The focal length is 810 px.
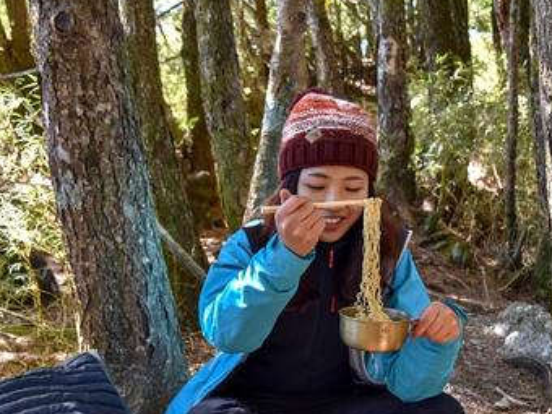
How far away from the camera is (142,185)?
3206mm

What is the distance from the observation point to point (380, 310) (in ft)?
7.96

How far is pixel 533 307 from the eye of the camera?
5.41m

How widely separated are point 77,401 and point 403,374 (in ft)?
3.43

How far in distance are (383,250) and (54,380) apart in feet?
3.83

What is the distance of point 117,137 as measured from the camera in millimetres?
3091

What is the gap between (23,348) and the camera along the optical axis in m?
4.26

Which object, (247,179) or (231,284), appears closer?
(231,284)

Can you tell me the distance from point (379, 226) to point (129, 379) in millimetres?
1276

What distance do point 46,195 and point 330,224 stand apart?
203 cm

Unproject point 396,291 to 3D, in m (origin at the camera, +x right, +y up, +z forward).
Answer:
(0.42, -0.29, 2.80)

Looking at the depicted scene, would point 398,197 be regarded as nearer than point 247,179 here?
No

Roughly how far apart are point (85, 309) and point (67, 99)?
81cm

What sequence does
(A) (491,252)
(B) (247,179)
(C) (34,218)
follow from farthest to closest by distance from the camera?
(A) (491,252) > (B) (247,179) > (C) (34,218)

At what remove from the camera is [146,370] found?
10.5ft

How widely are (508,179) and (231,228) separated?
8.96 feet

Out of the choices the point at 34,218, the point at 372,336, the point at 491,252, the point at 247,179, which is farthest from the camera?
the point at 491,252

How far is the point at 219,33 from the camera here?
5265 mm

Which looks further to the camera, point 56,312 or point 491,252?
point 491,252

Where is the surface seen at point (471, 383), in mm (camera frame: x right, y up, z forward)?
(1067, -967, 4394)

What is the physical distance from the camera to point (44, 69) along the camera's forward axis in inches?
119

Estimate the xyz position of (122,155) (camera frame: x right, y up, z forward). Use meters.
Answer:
(-0.59, 0.20, 3.11)

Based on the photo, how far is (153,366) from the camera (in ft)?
10.5
